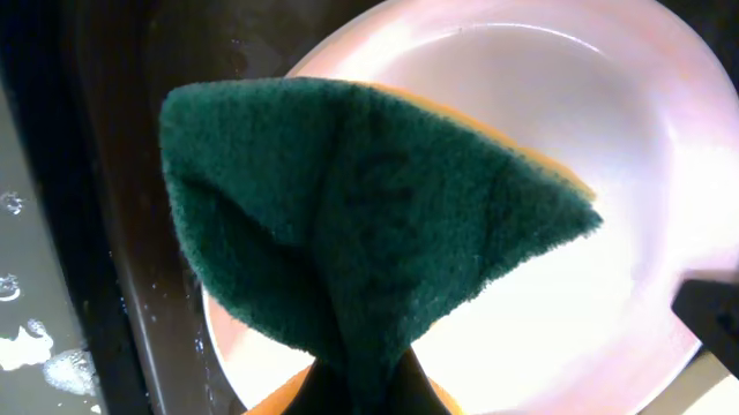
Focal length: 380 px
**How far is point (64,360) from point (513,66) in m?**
~0.186 meters.

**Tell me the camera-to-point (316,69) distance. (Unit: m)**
~0.113 meters.

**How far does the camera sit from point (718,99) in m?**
~0.131 meters.

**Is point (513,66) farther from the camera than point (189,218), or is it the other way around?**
Point (513,66).

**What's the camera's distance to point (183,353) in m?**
~0.135 meters.

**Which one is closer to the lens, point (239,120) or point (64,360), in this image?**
Point (239,120).

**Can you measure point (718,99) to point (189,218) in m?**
~0.173 meters.

